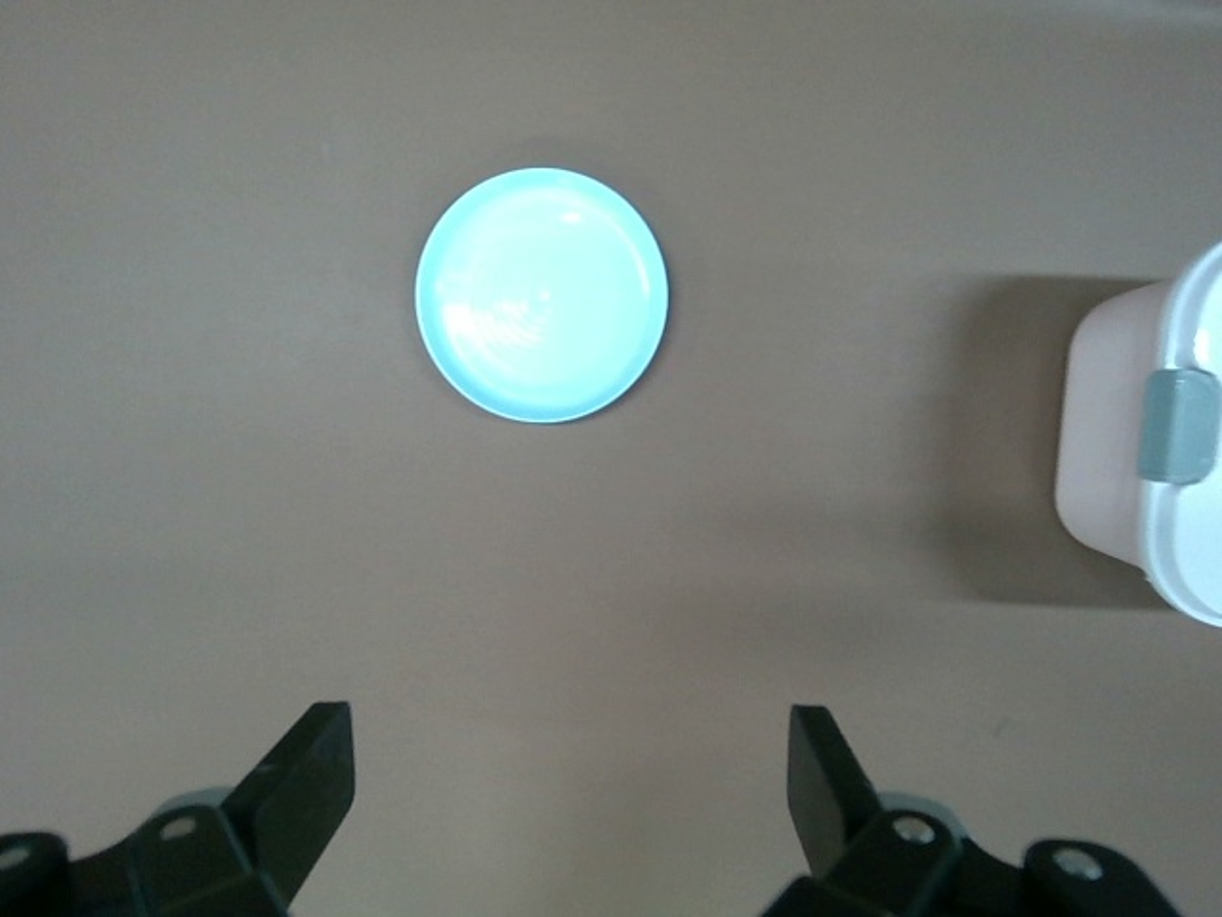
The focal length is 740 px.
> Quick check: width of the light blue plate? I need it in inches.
7.3 in.
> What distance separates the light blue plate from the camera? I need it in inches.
21.9 in.
